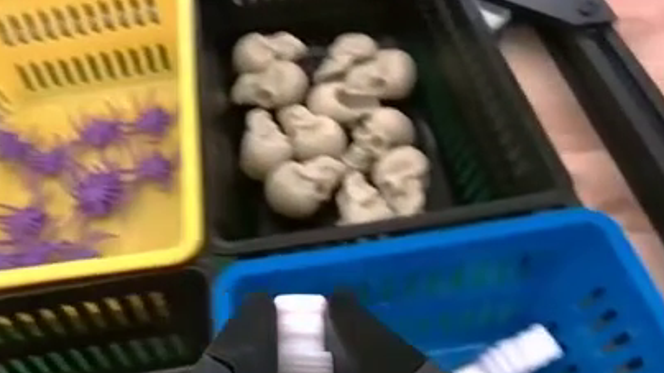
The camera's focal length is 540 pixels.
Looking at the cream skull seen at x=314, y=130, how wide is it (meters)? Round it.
Something like 0.02 meters.
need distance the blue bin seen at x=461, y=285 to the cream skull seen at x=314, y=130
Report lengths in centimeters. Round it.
About 9 centimeters.
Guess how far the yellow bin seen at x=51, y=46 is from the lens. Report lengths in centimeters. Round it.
I'd say 25 centimeters.
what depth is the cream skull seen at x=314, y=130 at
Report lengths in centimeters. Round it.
22 centimeters from the camera.
